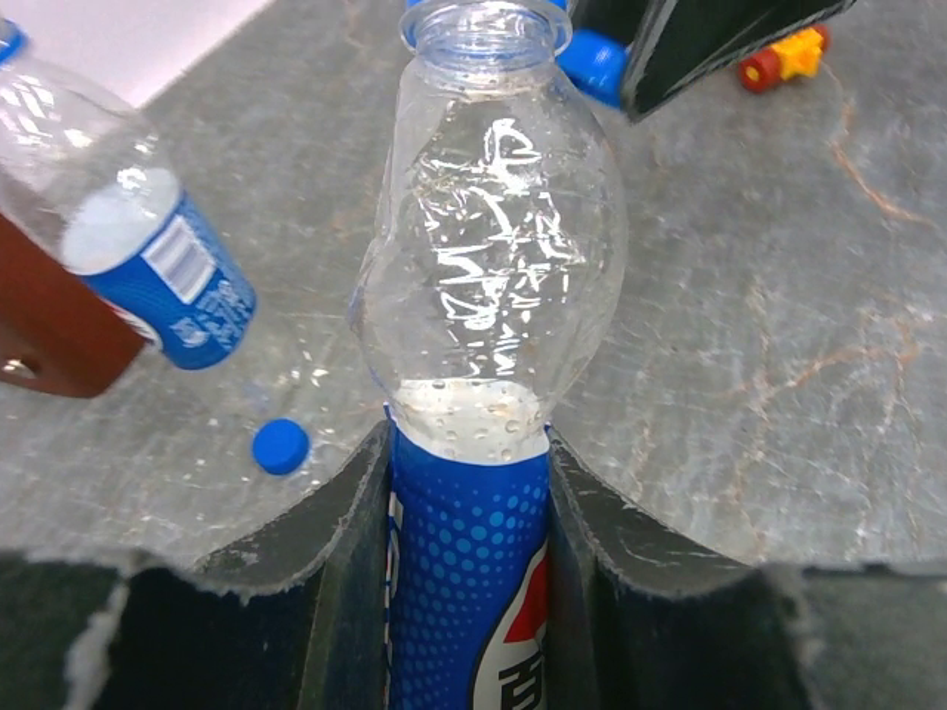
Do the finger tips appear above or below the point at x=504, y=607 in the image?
In the image, the finger tips are above the point at x=504, y=607.

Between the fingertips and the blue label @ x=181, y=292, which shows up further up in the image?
In the image, the blue label @ x=181, y=292 appears further up.

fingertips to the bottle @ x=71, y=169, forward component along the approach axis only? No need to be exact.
Approximately 122 mm.

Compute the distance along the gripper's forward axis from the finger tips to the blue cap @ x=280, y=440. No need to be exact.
About 109 mm along the axis.

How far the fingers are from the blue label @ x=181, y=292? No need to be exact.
Around 194 mm to the blue label @ x=181, y=292.

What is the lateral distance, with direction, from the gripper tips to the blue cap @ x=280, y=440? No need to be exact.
Roughly 105 mm to the left for the blue cap @ x=280, y=440.

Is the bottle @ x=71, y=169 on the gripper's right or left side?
Easy: left.

